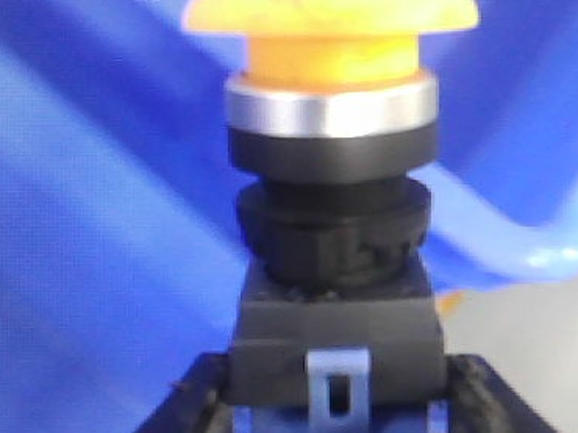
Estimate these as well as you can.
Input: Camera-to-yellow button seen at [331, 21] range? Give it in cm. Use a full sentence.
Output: In camera coordinates, the yellow button seen at [331, 21] has a depth of 9.5 cm.
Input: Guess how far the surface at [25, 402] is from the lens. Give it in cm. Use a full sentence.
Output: Relative to the camera, the surface at [25, 402] sits at a depth of 29.1 cm.
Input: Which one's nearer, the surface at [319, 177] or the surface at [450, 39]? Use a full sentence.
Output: Of the surface at [319, 177] and the surface at [450, 39], the one in front from the camera's view is the surface at [319, 177].
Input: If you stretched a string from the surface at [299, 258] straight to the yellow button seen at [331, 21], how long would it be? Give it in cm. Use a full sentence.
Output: The estimated distance from the yellow button seen at [331, 21] to the surface at [299, 258] is 3.2 cm.
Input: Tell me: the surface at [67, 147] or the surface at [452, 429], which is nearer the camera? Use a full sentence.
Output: Of the surface at [67, 147] and the surface at [452, 429], the one in front from the camera's view is the surface at [452, 429].
